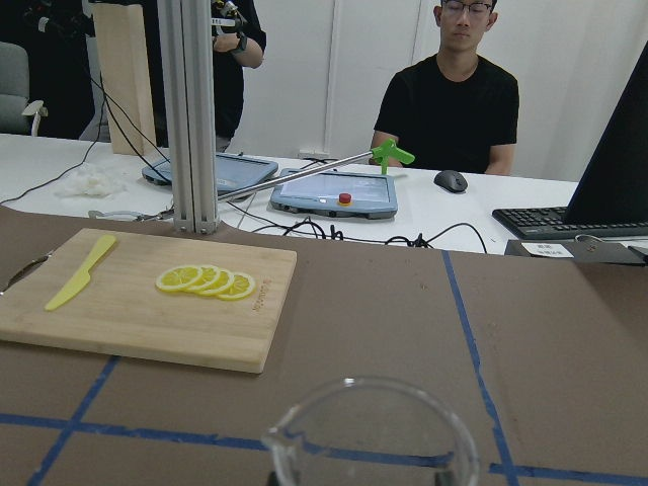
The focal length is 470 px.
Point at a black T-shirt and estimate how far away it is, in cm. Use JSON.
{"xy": [449, 122], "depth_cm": 161.8}
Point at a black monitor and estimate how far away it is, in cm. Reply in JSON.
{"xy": [611, 194], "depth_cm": 78.1}
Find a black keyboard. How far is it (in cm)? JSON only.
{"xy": [539, 223], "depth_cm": 108.3}
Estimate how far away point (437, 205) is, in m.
1.187
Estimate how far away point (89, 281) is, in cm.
59.1
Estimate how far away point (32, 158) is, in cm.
128.3
